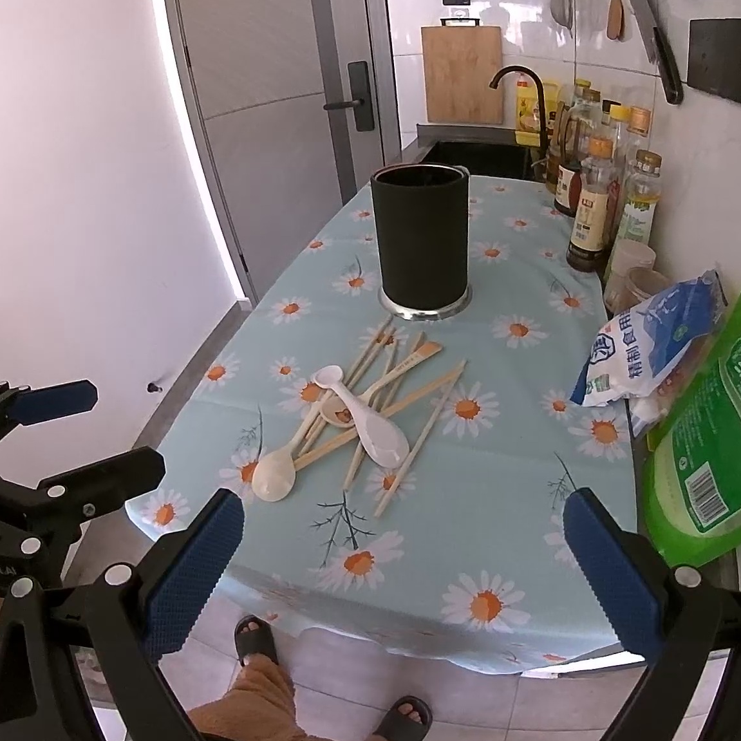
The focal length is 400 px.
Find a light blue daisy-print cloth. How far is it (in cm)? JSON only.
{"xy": [467, 571], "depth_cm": 26.7}
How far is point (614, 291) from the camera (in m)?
0.426
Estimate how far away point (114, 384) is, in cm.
130.3
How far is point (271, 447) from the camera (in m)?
0.358
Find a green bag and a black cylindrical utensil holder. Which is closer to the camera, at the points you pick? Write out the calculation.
Green bag: at (738, 434), depth ≈ 18.5 cm
Black cylindrical utensil holder: at (420, 202), depth ≈ 36.6 cm
Depths: 18.5 < 36.6
Closer: green bag
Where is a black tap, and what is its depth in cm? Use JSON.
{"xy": [513, 68], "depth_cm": 80.4}
